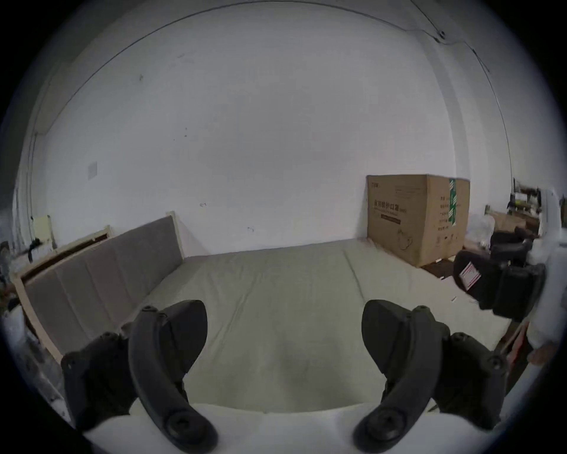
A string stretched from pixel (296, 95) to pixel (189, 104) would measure 82.7 cm.
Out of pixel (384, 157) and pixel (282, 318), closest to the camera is pixel (282, 318).
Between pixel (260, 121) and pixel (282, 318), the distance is 118.9 cm.
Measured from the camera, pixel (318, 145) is 110.4 cm away.
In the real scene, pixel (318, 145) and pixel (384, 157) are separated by 58.5 cm, point to point.
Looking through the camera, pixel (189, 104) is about 93.8 cm away.
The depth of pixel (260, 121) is 103.2 cm.
